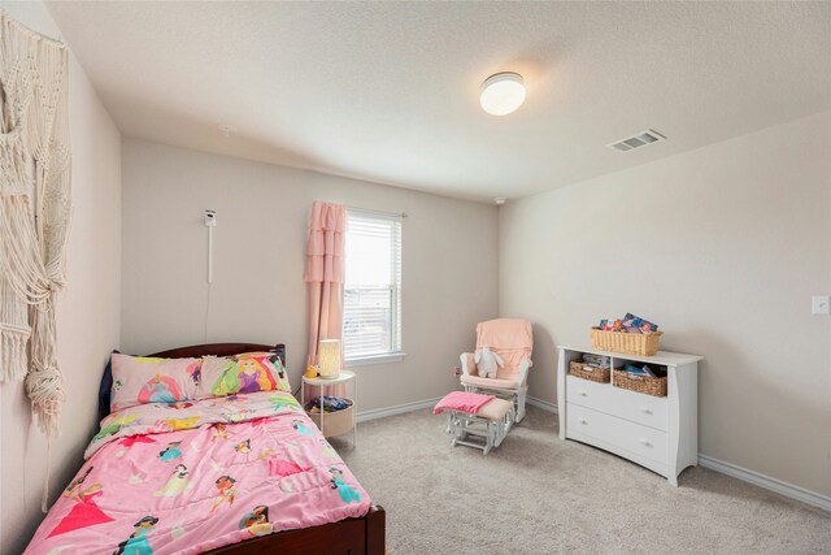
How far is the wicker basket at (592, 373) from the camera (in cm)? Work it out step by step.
Opposite edges: (568, 367), (610, 376)
True size: about 35.5 cm
Size in pixels = sqrt((610 - 568)^2 + (376 - 367)^2) = 43 px
Focal length: about 370 px
Depth = focal length * true size / size in pixels = 370 * 35.5 / 43 = 305.5 cm
